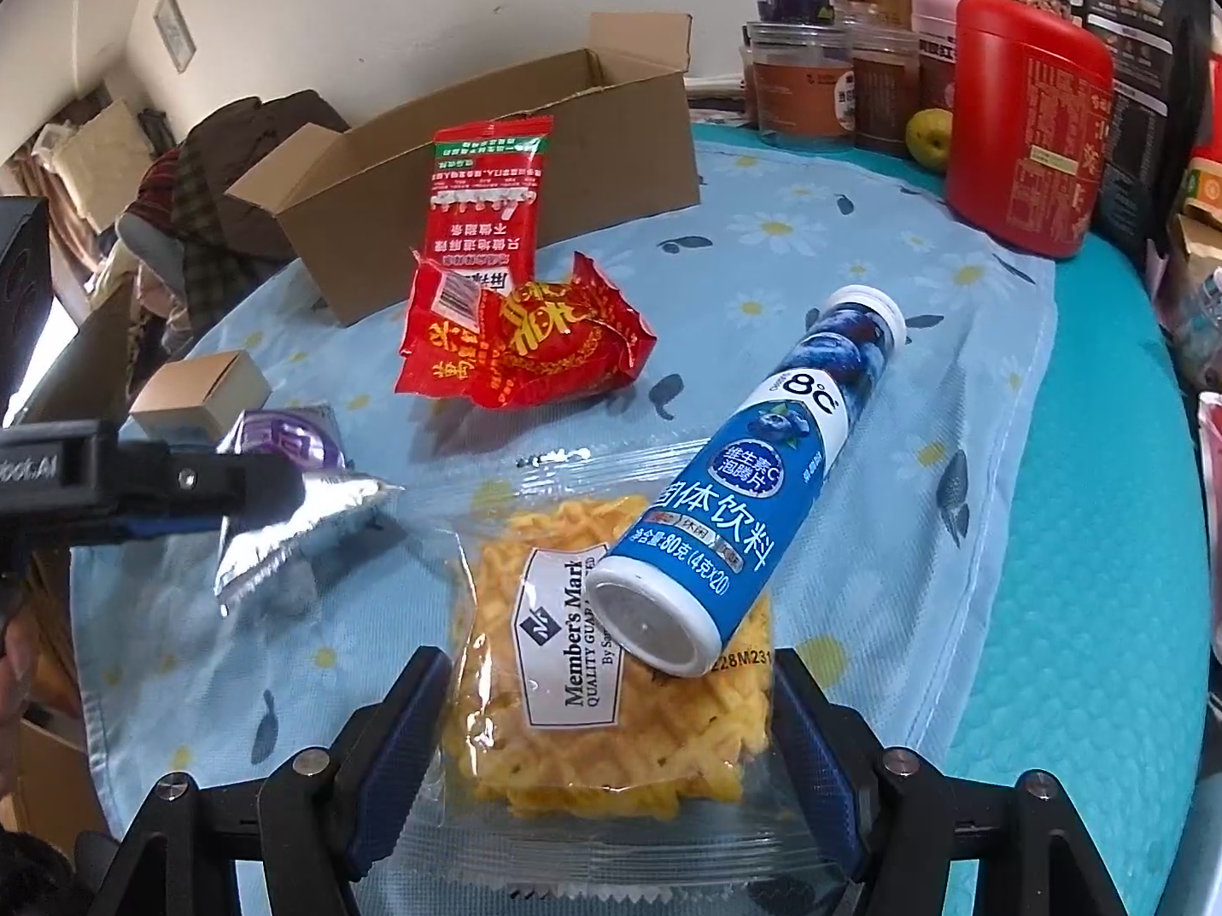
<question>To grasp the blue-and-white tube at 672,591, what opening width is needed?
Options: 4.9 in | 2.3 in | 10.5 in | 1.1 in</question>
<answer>1.1 in</answer>
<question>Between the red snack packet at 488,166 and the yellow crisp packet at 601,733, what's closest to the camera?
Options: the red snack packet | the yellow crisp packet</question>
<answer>the yellow crisp packet</answer>
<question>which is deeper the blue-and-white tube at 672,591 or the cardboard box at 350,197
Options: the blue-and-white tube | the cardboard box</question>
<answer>the cardboard box</answer>
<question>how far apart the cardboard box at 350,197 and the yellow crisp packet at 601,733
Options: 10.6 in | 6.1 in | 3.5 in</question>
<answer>10.6 in</answer>
